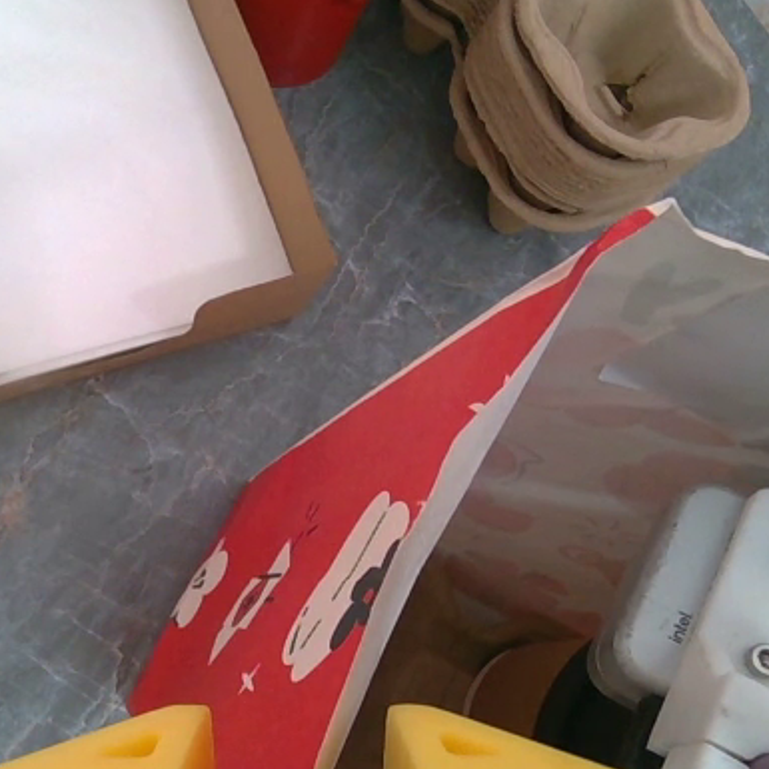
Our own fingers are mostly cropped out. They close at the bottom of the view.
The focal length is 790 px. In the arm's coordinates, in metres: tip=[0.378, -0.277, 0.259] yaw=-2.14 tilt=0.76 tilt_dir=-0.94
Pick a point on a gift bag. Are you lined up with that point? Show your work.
Gift bag: pixel (672, 362)
Going straight down, the gripper lands at: (280, 733)
Offset right in the image ≈ 0.082 m
Offset up in the image ≈ 0.062 m
Image right, in the arm's axes = (cos(yaw), sin(yaw)) = (cos(-2.14), sin(-2.14)) = (-0.539, -0.842)
Image up, in the arm's axes = (-sin(yaw), cos(yaw)) = (0.842, -0.539)
Move = offset right × image right + offset up × image up = 0.082 × (-0.539, -0.842) + 0.062 × (0.842, -0.539) = (0.008, -0.102) m
Target = tip + move = (0.378, -0.277) + (0.008, -0.102) = (0.386, -0.379) m
Distance to move = √(0.008² + (-0.102)²) = 0.102 m
Lined up (within 0.02 m)? 0.102 ≥ 0.02, so no
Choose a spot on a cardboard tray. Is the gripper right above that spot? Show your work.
Cardboard tray: pixel (268, 302)
Going straight down, the gripper lands at: (280, 733)
Offset right in the image ≈ 0.054 m
Offset up in the image ≈ 0.151 m
Image right, in the arm's axes = (cos(yaw), sin(yaw)) = (cos(-2.14), sin(-2.14)) = (-0.539, -0.842)
Image up, in the arm's axes = (-sin(yaw), cos(yaw)) = (0.842, -0.539)
Move = offset right × image right + offset up × image up = 0.054 × (-0.539, -0.842) + 0.151 × (0.842, -0.539) = (0.098, -0.127) m
Target = tip + move = (0.378, -0.277) + (0.098, -0.127) = (0.476, -0.404) m
Distance to move = √(0.098² + (-0.127)²) = 0.160 m
Lined up (within 0.02 m)? 0.160 ≥ 0.02, so no
